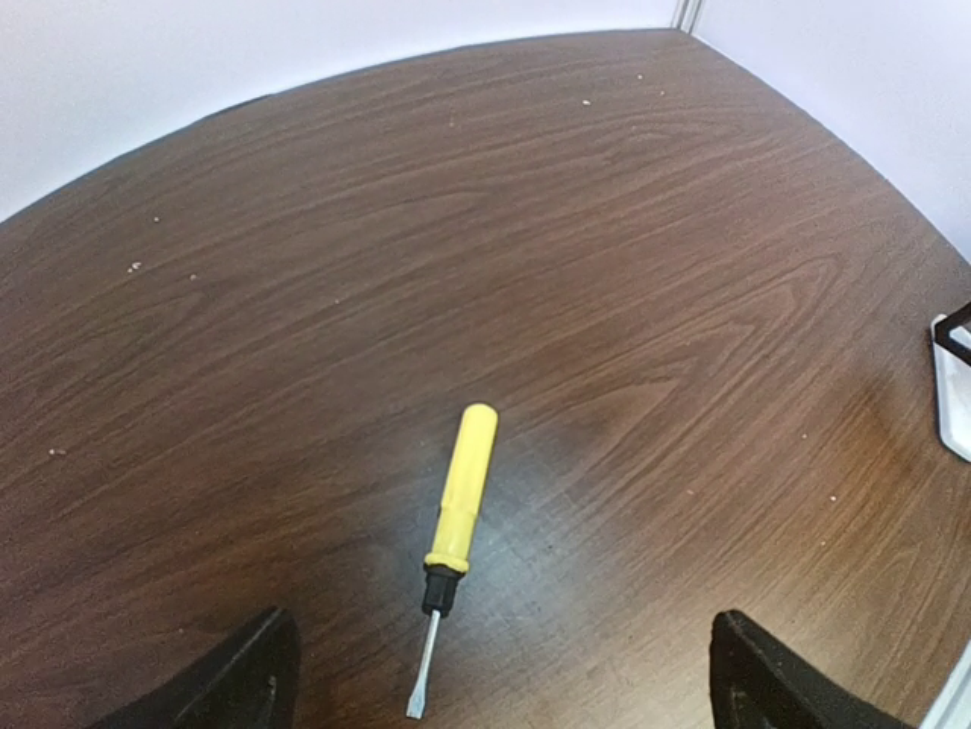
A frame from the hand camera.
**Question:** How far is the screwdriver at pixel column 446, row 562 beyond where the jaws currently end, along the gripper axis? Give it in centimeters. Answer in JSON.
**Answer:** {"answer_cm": 9.1}

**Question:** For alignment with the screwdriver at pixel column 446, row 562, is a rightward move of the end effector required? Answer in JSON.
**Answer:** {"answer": false}

